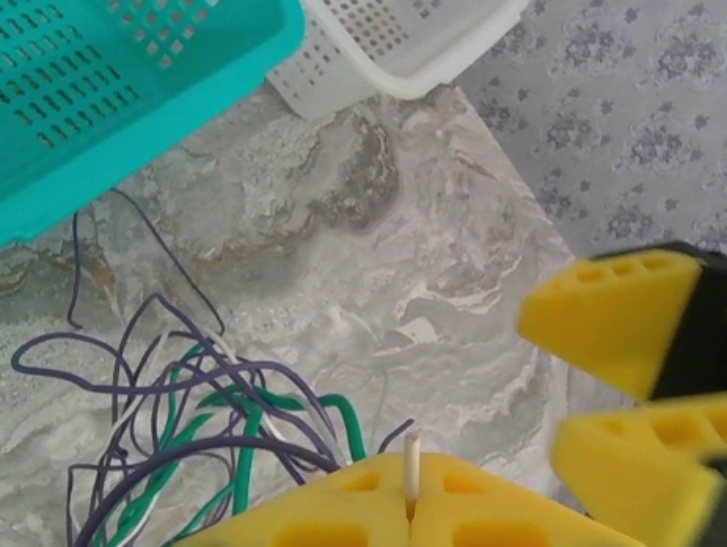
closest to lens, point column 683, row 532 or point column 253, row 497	Point column 683, row 532
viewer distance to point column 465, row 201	0.527 m
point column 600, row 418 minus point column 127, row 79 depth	-0.224 m
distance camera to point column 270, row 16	0.328 m
